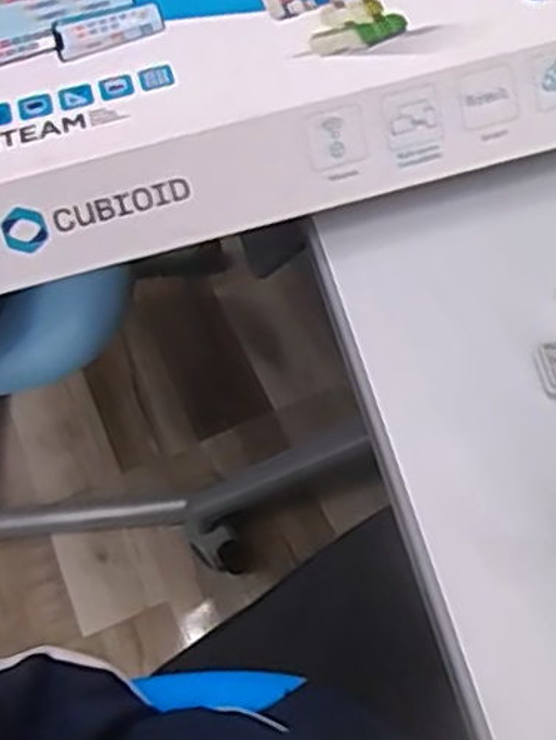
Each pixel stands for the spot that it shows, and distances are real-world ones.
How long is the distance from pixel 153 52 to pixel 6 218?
0.118 metres

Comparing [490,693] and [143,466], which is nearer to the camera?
[490,693]

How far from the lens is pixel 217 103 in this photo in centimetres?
44.2

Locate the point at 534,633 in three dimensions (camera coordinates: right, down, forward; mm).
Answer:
(102, 105, 367)

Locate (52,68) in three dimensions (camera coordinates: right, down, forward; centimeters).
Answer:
(-11.3, -15.2, 47.1)

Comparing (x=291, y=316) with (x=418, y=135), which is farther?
(x=291, y=316)

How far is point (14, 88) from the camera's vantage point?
46.3 centimetres

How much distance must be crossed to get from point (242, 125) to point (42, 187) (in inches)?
3.82

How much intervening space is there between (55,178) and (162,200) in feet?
0.163

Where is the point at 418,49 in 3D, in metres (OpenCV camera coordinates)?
(0.069, -0.156, 0.455)

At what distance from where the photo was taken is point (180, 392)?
45.91 inches

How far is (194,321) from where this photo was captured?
1.202 meters

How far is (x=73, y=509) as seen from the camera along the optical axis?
1.059m

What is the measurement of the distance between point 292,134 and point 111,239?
0.326 feet

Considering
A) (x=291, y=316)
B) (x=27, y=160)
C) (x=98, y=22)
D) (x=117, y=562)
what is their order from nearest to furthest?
(x=27, y=160), (x=98, y=22), (x=117, y=562), (x=291, y=316)

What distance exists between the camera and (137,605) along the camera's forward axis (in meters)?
1.021

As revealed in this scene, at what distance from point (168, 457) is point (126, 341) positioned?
0.161m

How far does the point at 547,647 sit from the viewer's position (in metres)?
0.364

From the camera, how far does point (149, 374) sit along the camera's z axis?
3.820 feet

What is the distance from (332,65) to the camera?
1.479 feet

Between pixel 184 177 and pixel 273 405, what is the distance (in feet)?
2.437

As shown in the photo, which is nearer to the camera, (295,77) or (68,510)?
(295,77)

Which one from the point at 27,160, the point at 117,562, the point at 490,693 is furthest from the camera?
the point at 117,562
